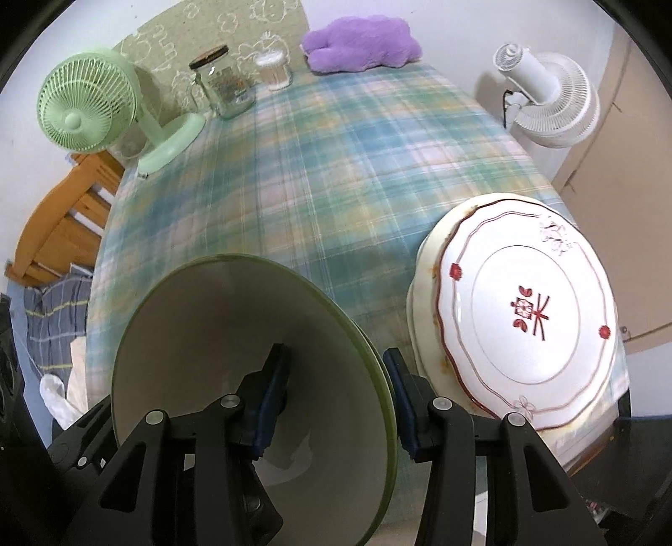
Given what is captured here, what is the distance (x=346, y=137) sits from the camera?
29.3cm

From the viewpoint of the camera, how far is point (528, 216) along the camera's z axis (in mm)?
165

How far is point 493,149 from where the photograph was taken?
0.252 metres

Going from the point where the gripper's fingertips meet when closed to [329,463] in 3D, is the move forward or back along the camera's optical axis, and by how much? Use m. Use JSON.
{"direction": "back", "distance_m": 0.032}

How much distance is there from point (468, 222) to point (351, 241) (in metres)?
0.108

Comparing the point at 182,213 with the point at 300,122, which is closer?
the point at 182,213

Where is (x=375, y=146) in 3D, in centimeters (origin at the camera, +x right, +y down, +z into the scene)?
(5.0, -17.0, 27.8)

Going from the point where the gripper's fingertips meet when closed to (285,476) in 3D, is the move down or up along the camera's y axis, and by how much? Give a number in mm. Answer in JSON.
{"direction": "down", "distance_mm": 63}

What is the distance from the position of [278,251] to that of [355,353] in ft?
0.629

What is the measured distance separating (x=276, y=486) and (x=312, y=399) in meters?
0.059

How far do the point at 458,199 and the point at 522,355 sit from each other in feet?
0.538

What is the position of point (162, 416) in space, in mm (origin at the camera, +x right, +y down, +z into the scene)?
(-57, 42, 64)

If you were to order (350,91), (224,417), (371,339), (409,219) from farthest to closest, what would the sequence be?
(350,91)
(409,219)
(371,339)
(224,417)

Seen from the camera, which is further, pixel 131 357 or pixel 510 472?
pixel 131 357

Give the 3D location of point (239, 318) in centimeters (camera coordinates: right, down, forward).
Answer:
(-4.5, 1.5, 11.8)

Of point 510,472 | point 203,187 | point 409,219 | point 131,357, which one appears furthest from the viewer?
point 203,187

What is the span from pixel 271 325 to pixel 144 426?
0.071 m

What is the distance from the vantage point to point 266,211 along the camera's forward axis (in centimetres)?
26.9

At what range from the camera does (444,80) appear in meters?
0.325

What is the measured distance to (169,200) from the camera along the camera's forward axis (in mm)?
320

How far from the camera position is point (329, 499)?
0.278 feet

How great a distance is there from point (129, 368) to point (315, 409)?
3.72 inches

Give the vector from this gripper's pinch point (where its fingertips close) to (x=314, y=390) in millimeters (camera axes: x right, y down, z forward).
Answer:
(-10, 10, -19)

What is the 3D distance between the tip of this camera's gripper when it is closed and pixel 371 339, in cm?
8.1

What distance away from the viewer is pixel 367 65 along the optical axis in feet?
1.164

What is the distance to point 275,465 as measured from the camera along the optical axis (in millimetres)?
113
